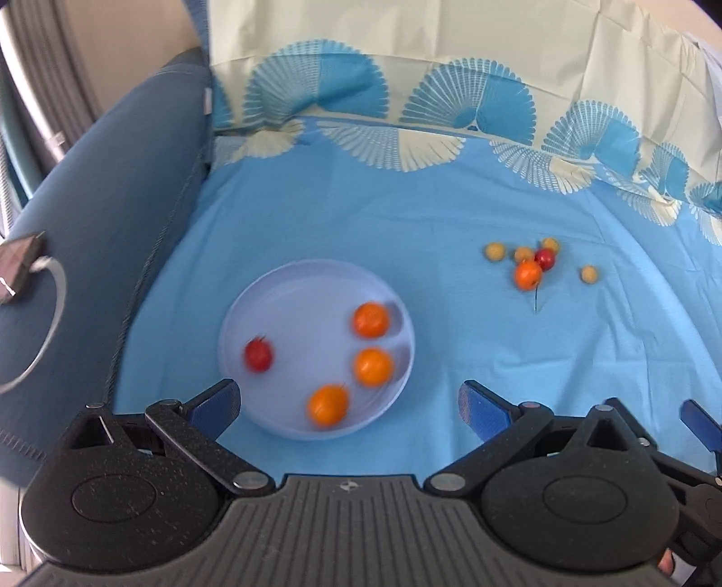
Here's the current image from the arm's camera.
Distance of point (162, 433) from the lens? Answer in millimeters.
Looks like 74 millimeters.
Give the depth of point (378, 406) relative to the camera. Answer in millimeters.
303 millimeters from the camera.
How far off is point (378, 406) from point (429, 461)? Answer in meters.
My estimate is 0.075 meters.
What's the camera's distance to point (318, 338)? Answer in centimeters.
About 35.0 centimeters from the camera.
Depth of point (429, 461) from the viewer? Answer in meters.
I'd say 0.289 meters.
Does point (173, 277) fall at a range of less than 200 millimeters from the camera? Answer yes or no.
no
